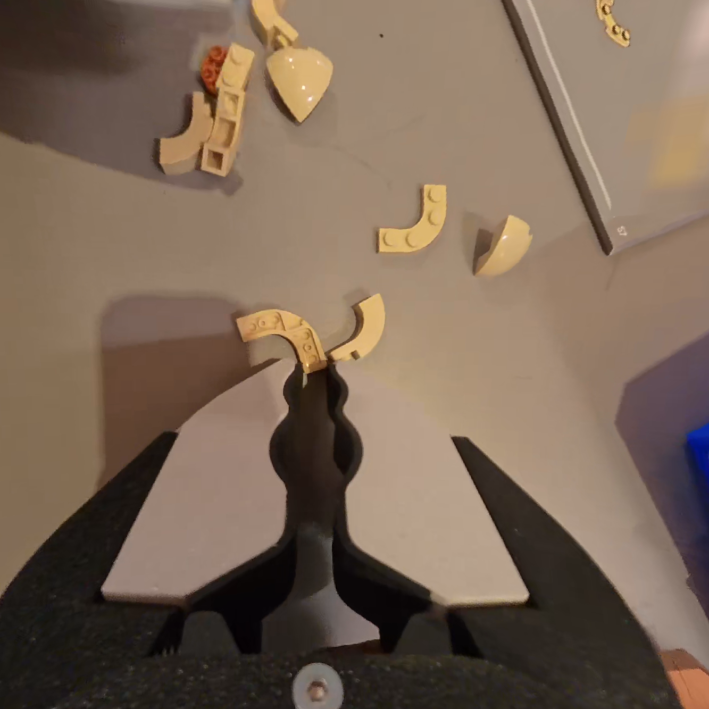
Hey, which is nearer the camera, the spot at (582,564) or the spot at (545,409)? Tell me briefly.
The spot at (582,564) is nearer the lens.

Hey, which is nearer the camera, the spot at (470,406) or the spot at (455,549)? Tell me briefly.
The spot at (455,549) is nearer the lens.

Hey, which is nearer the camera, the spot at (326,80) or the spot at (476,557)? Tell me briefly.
The spot at (476,557) is nearer the lens.

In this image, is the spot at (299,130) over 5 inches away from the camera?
yes

